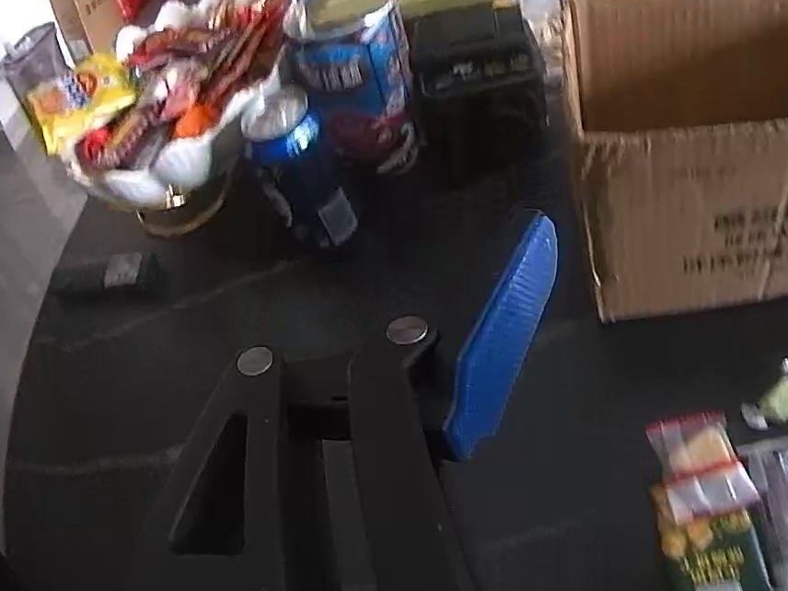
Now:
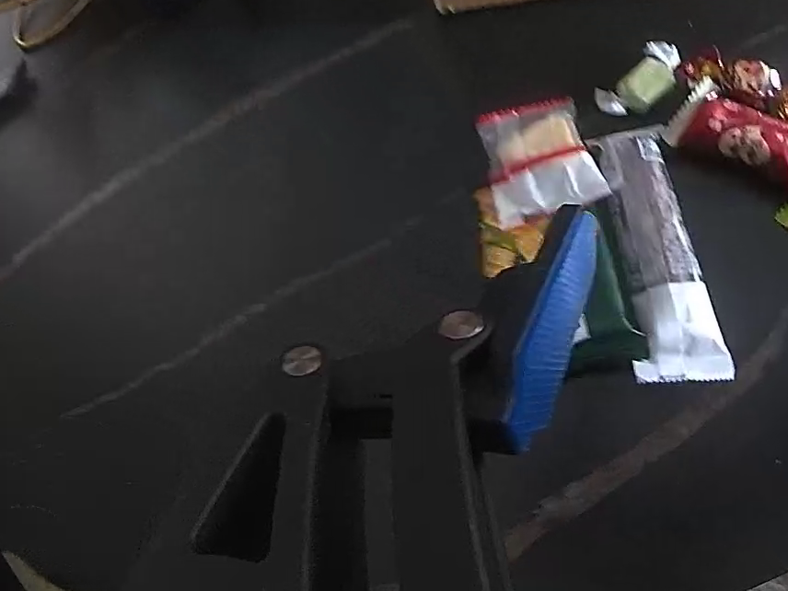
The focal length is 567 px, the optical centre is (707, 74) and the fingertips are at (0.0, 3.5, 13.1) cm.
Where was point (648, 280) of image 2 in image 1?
[785, 555]
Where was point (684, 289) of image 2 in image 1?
out of view
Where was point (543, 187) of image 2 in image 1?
[707, 491]
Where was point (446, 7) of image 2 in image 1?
[607, 318]
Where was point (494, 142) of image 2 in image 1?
[665, 451]
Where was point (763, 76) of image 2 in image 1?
out of view
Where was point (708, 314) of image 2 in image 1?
out of view
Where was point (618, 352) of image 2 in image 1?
out of view
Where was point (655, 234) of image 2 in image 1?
out of view
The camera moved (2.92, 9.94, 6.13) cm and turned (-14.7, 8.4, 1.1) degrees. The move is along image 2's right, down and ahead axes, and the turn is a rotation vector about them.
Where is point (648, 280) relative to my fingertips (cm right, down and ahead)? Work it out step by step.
Same point in image 1: (785, 555)
Lens distortion: too large to triangulate
Depth ~ 18.7 cm
Right of the camera ~ -2.0 cm
Down from the camera ~ 7.2 cm
From the fingertips = (right, down, depth) - fingertips = (-2.0, 7.2, 18.7) - (0.0, 3.5, 13.1) = (-2.0, 3.7, 5.6) cm
Would the fingertips close on that exact spot? no
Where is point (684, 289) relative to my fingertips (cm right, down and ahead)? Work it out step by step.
Same point in image 1: out of view, so can't triangulate
Depth ~ 18.7 cm
Right of the camera ~ -0.8 cm
Down from the camera ~ 7.5 cm
From the fingertips = (right, down, depth) - fingertips = (-0.8, 7.5, 18.7) - (0.0, 3.5, 13.1) = (-0.8, 4.0, 5.6) cm
Would the fingertips close on that exact spot? no
